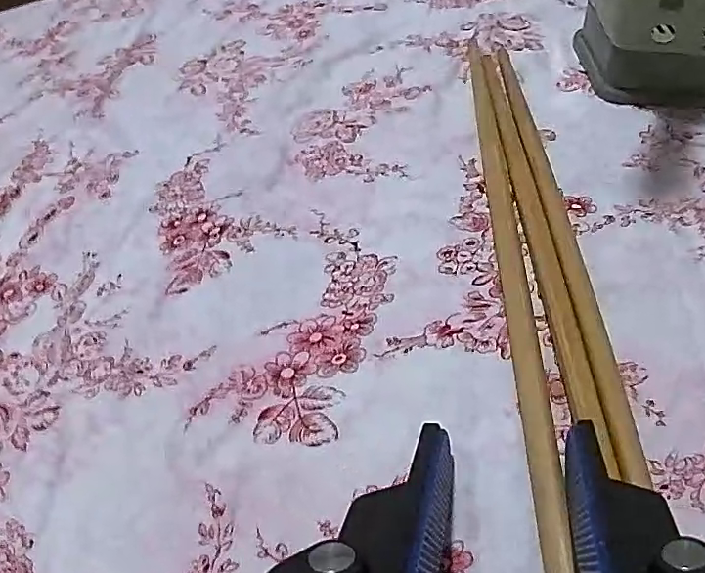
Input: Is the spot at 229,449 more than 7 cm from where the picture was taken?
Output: yes
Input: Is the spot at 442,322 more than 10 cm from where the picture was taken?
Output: yes
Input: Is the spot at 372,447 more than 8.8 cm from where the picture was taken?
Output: yes
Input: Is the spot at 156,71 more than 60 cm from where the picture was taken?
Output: no
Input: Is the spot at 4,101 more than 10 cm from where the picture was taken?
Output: yes
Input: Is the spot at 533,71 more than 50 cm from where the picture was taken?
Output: no
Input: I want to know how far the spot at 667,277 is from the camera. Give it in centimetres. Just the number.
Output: 15.4
